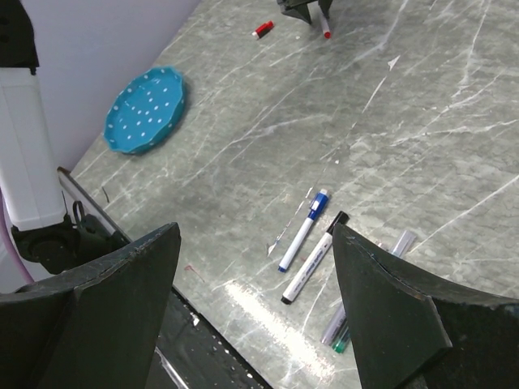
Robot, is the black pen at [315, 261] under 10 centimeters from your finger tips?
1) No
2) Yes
1
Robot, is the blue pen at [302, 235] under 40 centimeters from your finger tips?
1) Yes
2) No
1
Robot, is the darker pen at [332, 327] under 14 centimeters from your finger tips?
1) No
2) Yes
1
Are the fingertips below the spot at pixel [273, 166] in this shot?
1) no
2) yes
2
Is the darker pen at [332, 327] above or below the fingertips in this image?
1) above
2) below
2
